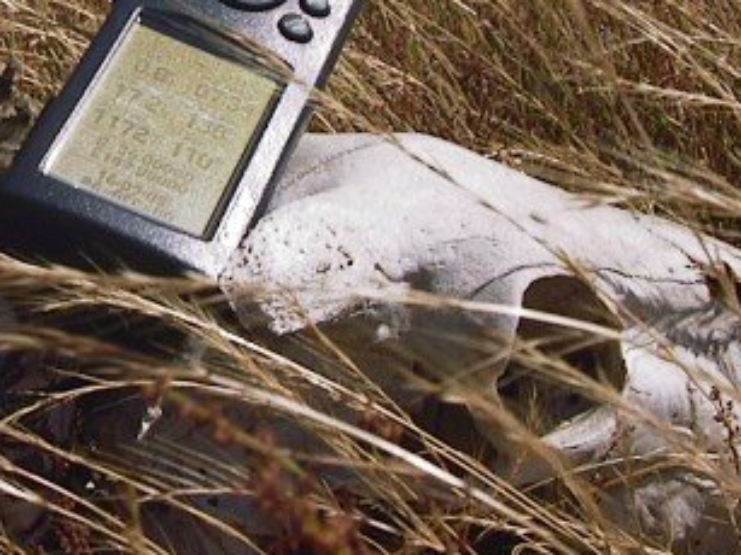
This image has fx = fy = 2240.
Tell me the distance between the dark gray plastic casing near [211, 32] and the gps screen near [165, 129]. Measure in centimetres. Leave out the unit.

4

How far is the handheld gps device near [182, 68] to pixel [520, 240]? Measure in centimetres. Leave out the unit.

11

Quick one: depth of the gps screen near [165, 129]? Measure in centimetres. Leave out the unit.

63

